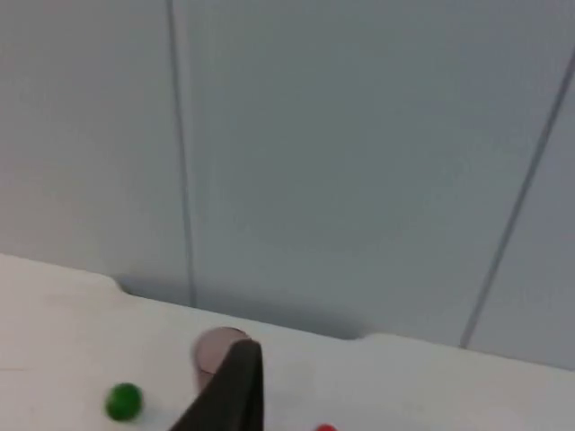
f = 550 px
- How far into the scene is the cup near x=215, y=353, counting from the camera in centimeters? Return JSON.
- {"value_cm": 66.0}
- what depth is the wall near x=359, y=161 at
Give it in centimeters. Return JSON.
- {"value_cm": 62.8}
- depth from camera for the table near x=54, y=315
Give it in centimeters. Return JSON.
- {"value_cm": 79.8}
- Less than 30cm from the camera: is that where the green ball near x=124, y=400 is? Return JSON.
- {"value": false}
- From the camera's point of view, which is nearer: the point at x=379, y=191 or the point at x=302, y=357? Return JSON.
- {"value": "point at x=379, y=191"}
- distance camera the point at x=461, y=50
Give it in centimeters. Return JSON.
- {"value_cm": 52.5}
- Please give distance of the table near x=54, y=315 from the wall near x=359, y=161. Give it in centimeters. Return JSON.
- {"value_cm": 49.6}
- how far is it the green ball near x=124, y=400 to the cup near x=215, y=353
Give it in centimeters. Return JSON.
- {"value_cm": 11.6}
